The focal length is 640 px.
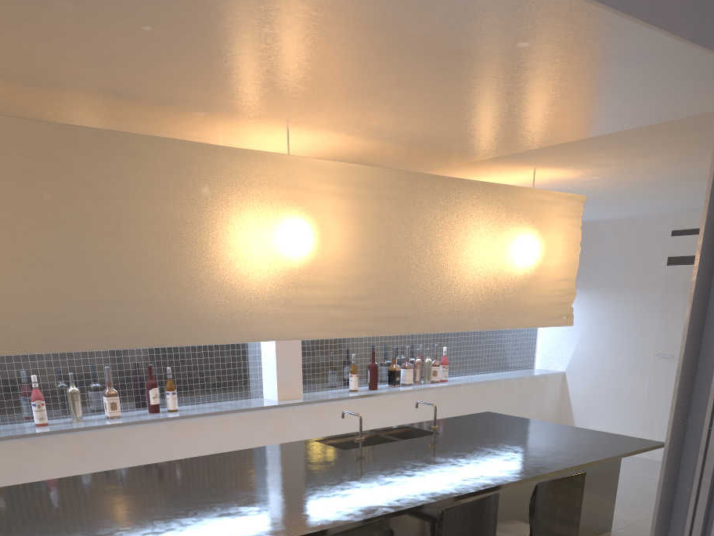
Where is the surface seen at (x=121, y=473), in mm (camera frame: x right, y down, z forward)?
(-684, 557, 1790)

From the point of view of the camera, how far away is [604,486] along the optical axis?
7.38 feet

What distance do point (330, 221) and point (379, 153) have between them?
0.35 meters

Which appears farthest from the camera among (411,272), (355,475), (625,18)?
(411,272)

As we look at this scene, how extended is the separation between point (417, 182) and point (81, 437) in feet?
4.62

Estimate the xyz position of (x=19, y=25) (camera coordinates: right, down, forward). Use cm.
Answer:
(-49, -32, 113)

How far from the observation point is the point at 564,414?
12.8ft

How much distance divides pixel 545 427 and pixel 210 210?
60.7 inches

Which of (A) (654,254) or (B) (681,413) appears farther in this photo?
(A) (654,254)

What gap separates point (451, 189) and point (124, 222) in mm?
947

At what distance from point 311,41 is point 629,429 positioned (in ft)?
10.0

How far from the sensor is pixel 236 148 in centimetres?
163

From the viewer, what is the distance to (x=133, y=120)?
167 cm

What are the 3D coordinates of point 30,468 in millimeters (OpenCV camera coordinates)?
(-1125, 643, 2126)

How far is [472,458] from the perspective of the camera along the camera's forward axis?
77.2 inches

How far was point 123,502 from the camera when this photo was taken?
1.51m

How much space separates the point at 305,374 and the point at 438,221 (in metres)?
1.30

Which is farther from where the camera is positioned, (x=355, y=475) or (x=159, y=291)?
(x=355, y=475)

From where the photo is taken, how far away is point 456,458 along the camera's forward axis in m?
1.97

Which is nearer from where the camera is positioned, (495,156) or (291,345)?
(495,156)

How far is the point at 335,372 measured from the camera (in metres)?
3.17

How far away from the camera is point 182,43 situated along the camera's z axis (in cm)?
121

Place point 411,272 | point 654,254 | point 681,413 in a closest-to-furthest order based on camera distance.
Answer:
point 681,413 < point 411,272 < point 654,254
